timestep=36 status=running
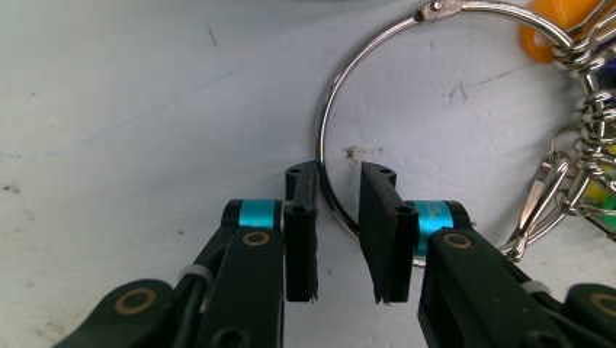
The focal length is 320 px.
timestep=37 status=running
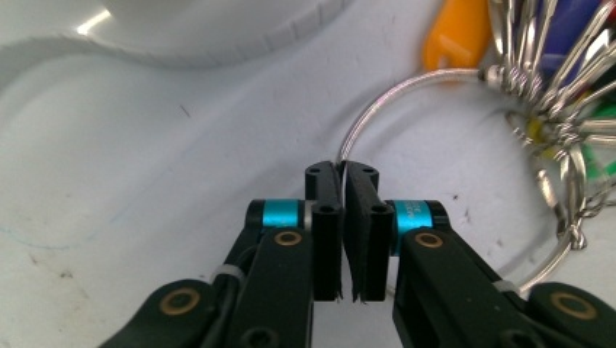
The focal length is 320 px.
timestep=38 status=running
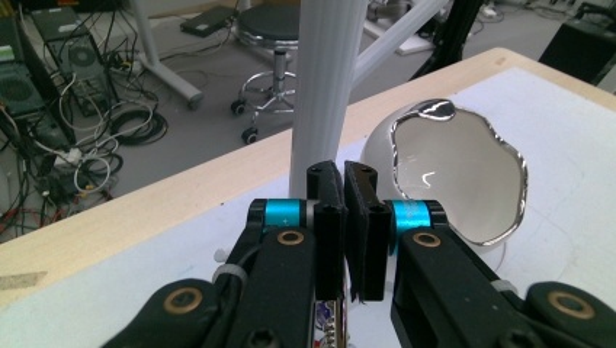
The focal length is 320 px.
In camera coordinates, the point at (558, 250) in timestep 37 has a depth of 122 mm.
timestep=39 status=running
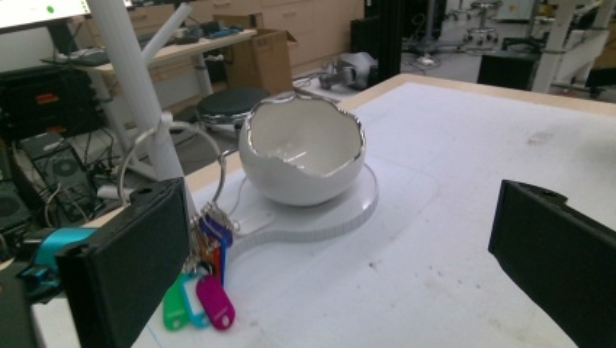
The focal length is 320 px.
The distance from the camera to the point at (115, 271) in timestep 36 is 114 mm.
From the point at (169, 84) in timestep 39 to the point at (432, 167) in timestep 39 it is 2063 mm.
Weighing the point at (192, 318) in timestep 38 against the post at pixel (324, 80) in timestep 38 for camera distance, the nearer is the point at (192, 318) in timestep 38.
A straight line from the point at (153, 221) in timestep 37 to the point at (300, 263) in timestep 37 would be 92 mm long.
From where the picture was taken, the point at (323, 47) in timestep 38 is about 100 mm away.
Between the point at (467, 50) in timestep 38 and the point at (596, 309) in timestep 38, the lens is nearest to the point at (596, 309) in timestep 38.
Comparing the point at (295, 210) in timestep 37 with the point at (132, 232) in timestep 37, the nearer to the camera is the point at (295, 210) in timestep 37.
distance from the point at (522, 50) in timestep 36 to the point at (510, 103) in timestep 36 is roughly 17 mm
